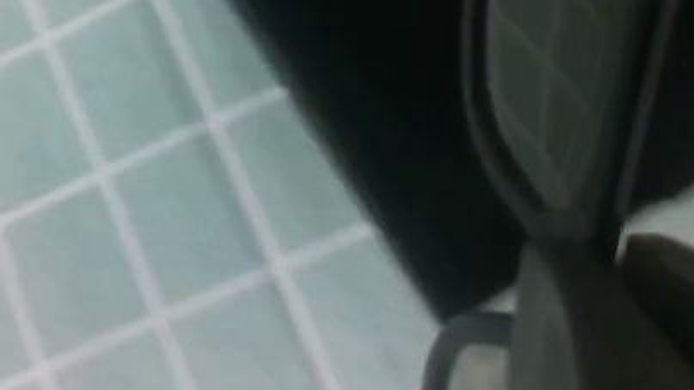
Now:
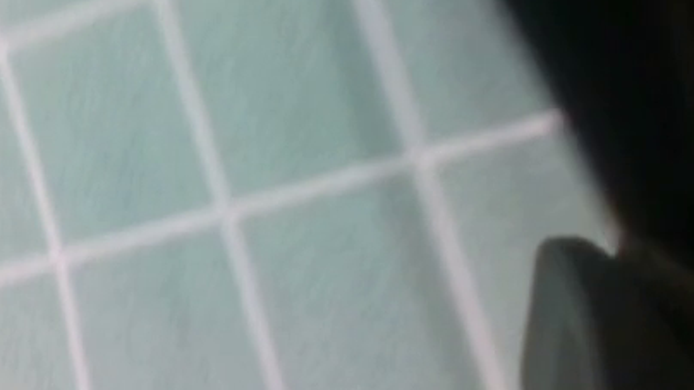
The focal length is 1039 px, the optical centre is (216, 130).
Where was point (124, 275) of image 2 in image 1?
[39, 222]
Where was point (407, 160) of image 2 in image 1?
[210, 124]
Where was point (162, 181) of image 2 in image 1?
[60, 159]
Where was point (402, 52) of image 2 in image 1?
[201, 64]
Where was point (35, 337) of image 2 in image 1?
out of view
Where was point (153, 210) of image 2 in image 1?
[56, 178]
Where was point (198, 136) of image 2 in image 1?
[81, 128]
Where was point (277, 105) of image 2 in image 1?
[130, 103]
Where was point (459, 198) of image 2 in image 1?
[241, 141]
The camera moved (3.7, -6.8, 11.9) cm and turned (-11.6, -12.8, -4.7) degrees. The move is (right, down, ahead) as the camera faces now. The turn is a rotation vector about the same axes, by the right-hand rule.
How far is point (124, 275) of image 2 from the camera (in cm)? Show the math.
In image 1: (39, 222)
Lens distortion: small
With the camera's turn undone = (39, 222) rotated by (11.6, 12.8, 4.7) degrees = (275, 5)
Parallax in y = 5 − 275 = -270 px
Pixels from centre = 5 − 130 = -125 px
Depth = (focal length × move down − pixels from centre × move ahead) / parallax = (1039 × (-6.8) − (-125) × 11.9) / (-270) = (-7065.2 − (-1487.5)) / (-270) = -5577.7 / (-270) = 20.7 cm
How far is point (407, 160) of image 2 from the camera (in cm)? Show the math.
In image 1: (210, 124)
Lens distortion: small
With the camera's turn undone = (210, 124) rotated by (11.6, 12.8, 4.7) degrees = (458, -84)
Parallax in y = -84 − 160 = -244 px
Pixels from centre = -84 − 130 = -214 px
Depth = (focal length × move down − pixels from centre × move ahead) / parallax = (1039 × (-6.8) − (-214) × 11.9) / (-244) = (-7065.2 − (-2546.6)) / (-244) = -4518.6 / (-244) = 18.5 cm
